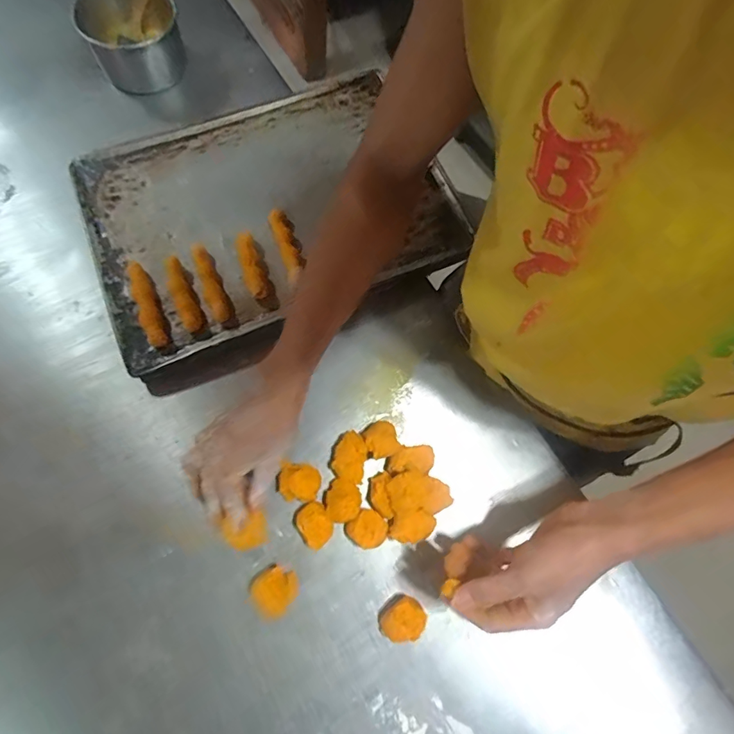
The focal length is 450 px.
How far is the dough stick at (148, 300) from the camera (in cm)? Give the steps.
Endpoints: (131, 261), (162, 349)
Real size ≈ 11.0 cm
Size in the image = √((162 - 131)² + (349 - 261)²) = 93 px
Distance = focal length · real size / size in the image = 450 · 11.0 / 93 = 53.2 cm
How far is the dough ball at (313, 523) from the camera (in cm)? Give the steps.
Endpoints: (302, 505), (325, 544)
Real size ≈ 4.8 cm
Size in the image = √((325 - 302)² + (544 - 505)²) = 45 px
Distance = focal length · real size / size in the image = 450 · 4.8 / 45 = 48.0 cm
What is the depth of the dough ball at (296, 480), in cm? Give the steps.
Endpoints: (276, 482), (321, 482)
Real size ≈ 4.9 cm
Size in the image = 321 - 276 = 45 px
Distance = focal length · real size / size in the image = 450 · 4.9 / 45 = 49.0 cm
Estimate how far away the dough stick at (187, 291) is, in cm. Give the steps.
Endpoints: (168, 257), (199, 334)
Real size ≈ 9.8 cm
Size in the image = √((199 - 168)² + (334 - 257)²) = 83 px
Distance = focal length · real size / size in the image = 450 · 9.8 / 83 = 53.1 cm
